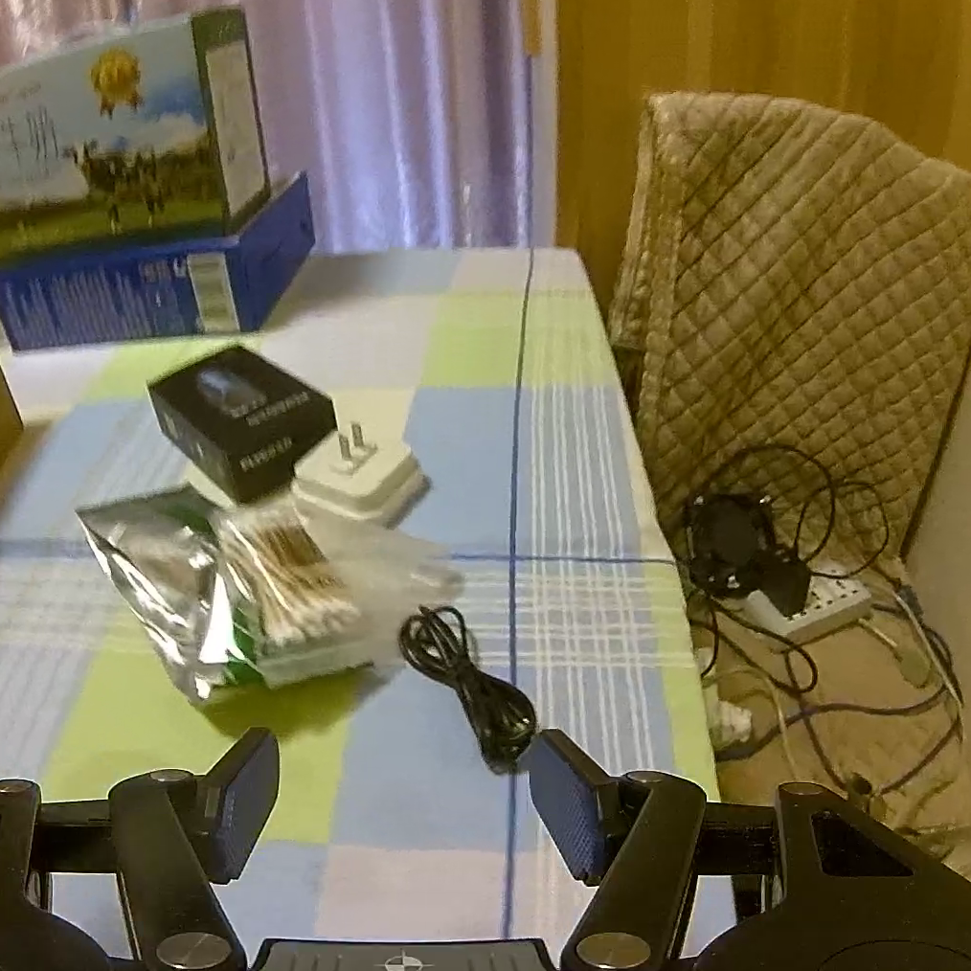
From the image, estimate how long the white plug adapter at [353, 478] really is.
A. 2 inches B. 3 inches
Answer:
B. 3 inches
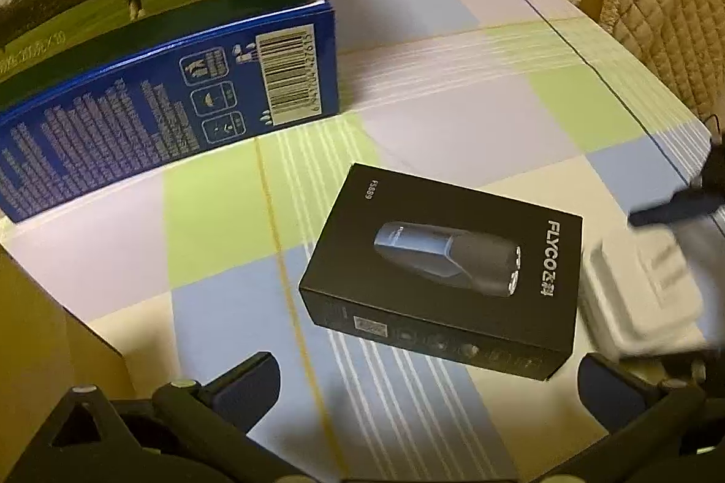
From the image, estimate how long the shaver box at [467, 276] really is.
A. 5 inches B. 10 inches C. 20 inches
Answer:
A. 5 inches
